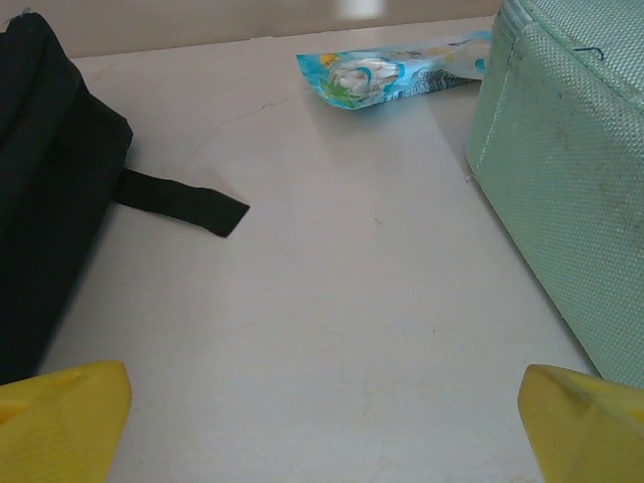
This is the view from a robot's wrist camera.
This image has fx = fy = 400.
Input: I want the one farther from the camera, the point at (163, 147) or the point at (513, 367).
Output: I think the point at (163, 147).
Input: does the point at (315, 298) sit further than 30 cm away from the lens
Yes or no?
Output: no
Input: What is the distance between the camera and the point at (362, 279)?
Output: That's 19.2 cm.
Input: How far away does the point at (69, 167) sit from the point where this was shot?
Output: Somewhere near 21.1 cm.
Input: Tell me the distance from the viewpoint to the point at (539, 292).
Output: Maybe 17.8 cm.
Input: Are the camera and the point at (398, 280) separated by more than 40 cm? Yes or no?
Output: no
Input: Q: distance between the point at (362, 279) and the point at (163, 147)?
Output: Around 18.0 cm.
